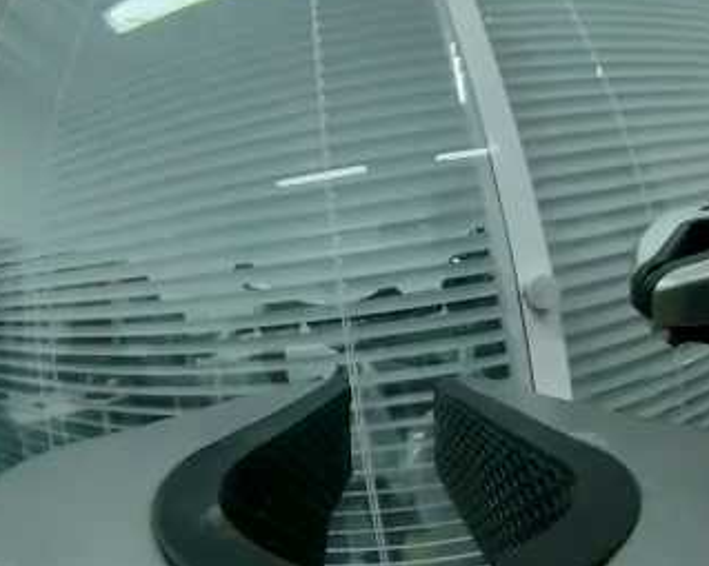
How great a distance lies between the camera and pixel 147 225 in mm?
341

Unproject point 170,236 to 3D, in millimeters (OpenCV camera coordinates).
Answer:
(-197, -44, 335)

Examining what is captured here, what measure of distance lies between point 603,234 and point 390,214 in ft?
0.686

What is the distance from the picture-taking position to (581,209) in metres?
0.274

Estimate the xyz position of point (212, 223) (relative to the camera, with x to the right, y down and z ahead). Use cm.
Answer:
(-14.6, -5.8, 32.9)

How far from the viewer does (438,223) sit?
29.8 cm

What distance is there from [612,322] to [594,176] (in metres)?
0.145

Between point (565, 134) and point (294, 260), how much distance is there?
30.0 cm

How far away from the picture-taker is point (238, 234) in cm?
32.4

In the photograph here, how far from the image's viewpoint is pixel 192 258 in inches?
13.01

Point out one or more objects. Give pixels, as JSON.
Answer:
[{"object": "cords", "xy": [318, 118]}]

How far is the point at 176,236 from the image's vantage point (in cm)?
33.4

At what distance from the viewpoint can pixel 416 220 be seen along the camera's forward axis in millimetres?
301

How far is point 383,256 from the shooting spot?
1.000ft

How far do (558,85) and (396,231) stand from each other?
240mm
